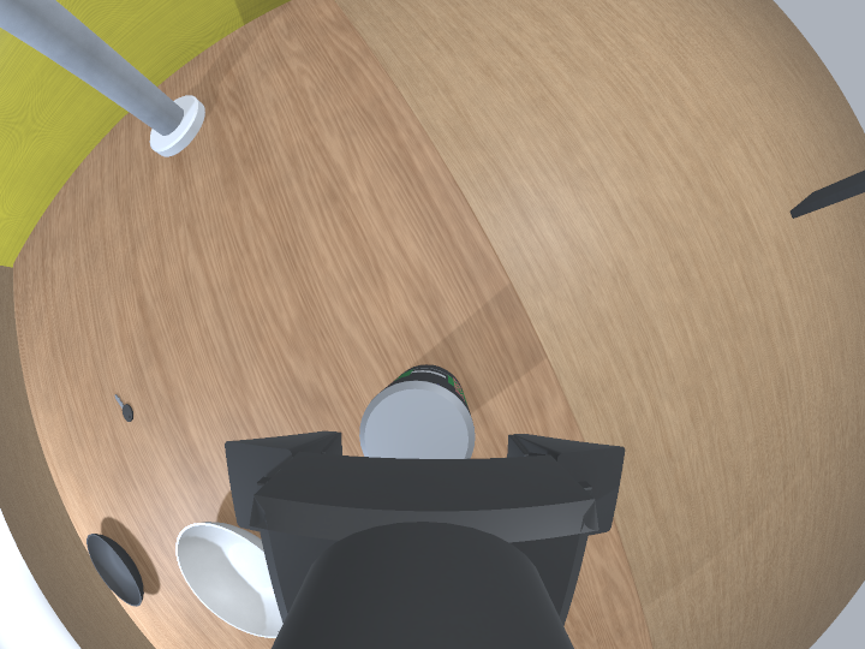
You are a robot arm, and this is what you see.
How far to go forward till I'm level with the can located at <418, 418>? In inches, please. 1.4 in in the pointing direction.
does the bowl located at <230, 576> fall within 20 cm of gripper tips No
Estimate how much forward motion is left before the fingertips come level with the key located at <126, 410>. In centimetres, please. 17.3 cm forward.
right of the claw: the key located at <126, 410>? No
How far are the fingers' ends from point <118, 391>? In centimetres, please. My estimate: 44.8 cm.
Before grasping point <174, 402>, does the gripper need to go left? Yes
